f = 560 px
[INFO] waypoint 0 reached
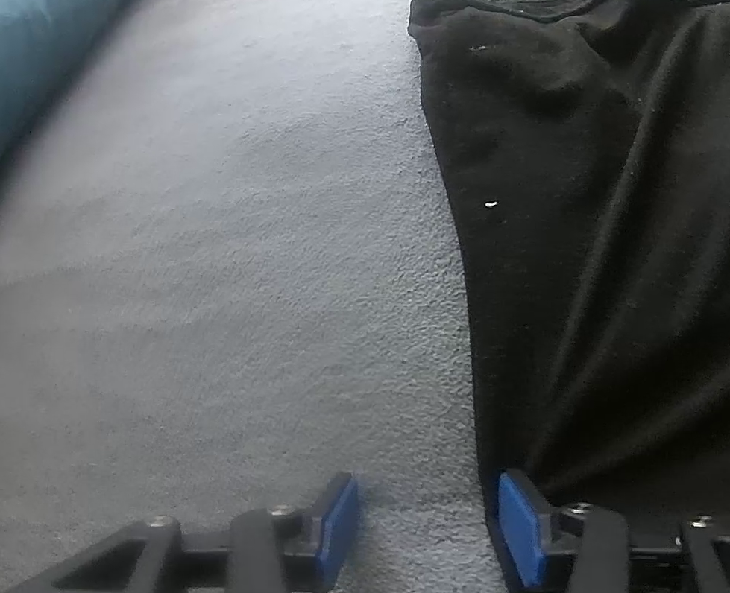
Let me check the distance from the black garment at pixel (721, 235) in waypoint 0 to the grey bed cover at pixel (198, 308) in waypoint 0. 17.8 cm
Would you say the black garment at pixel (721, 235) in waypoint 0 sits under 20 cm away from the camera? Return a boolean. true
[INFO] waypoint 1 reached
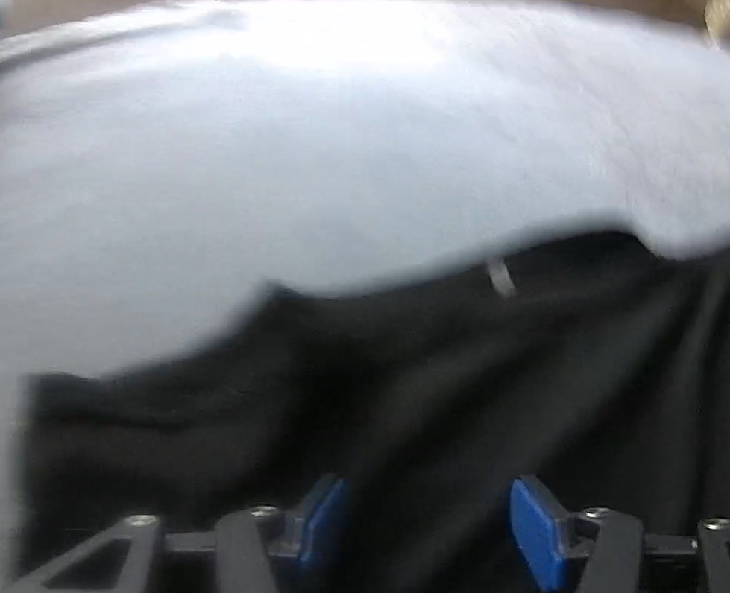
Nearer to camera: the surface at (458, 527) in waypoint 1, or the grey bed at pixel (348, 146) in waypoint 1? the surface at (458, 527) in waypoint 1
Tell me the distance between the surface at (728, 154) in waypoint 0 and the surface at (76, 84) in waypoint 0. 40.5 cm
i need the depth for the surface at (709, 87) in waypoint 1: 60.0 cm
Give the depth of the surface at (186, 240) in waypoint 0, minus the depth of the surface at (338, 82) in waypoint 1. -21.4 cm
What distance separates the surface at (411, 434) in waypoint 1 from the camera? 19.3 cm
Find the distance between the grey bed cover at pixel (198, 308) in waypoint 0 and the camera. 20.0 cm
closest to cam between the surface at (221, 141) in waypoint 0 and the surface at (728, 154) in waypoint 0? the surface at (728, 154) in waypoint 0
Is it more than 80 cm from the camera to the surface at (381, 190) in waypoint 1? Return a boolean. false
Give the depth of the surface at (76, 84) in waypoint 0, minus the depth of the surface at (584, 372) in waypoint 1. 14.1 cm
